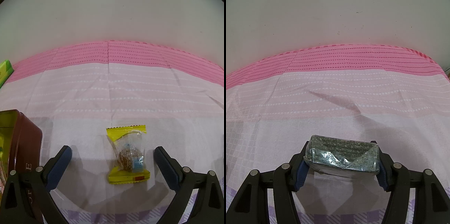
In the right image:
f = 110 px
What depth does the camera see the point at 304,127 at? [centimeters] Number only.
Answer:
14
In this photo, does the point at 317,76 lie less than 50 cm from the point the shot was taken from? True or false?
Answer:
True.
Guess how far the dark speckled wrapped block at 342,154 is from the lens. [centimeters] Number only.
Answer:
8
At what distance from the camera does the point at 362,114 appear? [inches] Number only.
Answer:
6
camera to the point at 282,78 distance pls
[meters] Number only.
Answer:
0.21
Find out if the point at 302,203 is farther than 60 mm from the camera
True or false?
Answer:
True.
